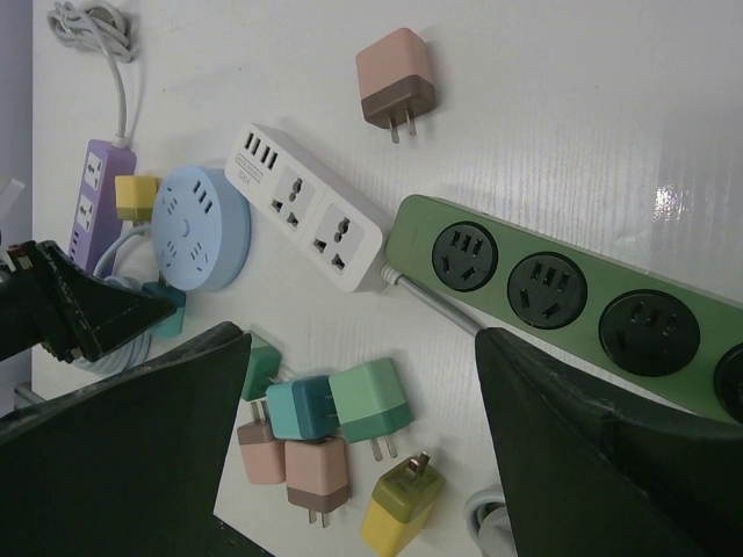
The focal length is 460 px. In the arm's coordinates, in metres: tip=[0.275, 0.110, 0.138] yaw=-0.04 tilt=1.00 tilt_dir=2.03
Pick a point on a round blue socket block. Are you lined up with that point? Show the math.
Round blue socket block: at (200, 214)
Where the gripper would land if it went straight down: (484, 306)
Error right in the image ≈ -0.246 m
Error up in the image ≈ 0.059 m
Image right, in the arm's axes = (cos(yaw), sin(yaw)) = (cos(-0.04), sin(-0.04)) = (0.999, -0.040)
Image up, in the arm's axes = (-sin(yaw), cos(yaw)) = (0.040, 0.999)
Move = error right × image right + error up × image up = -0.246 × (0.999, -0.040) + 0.059 × (0.040, 0.999) = (-0.243, 0.069) m
Target = tip + move = (0.275, 0.110) + (-0.243, 0.069) = (0.032, 0.179) m
Length of the move = √((-0.243)² + 0.069²) = 0.253 m
Lined up (within 0.02 m)? 0.253 ≥ 0.02, so no
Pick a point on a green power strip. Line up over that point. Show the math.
Green power strip: at (711, 322)
Where the gripper would land if it went straight down: (484, 306)
Error right in the image ≈ 0.093 m
Error up in the image ≈ 0.001 m
Image right, in the arm's axes = (cos(yaw), sin(yaw)) = (cos(-0.04), sin(-0.04)) = (0.999, -0.040)
Image up, in the arm's axes = (-sin(yaw), cos(yaw)) = (0.040, 0.999)
Move = error right × image right + error up × image up = 0.093 × (0.999, -0.040) + 0.001 × (0.040, 0.999) = (0.093, -0.003) m
Target = tip + move = (0.275, 0.110) + (0.093, -0.003) = (0.368, 0.107) m
Length of the move = √(0.093² + (-0.003)²) = 0.093 m
Lined up before the move (within 0.02 m)? 0.093 ≥ 0.02, so no
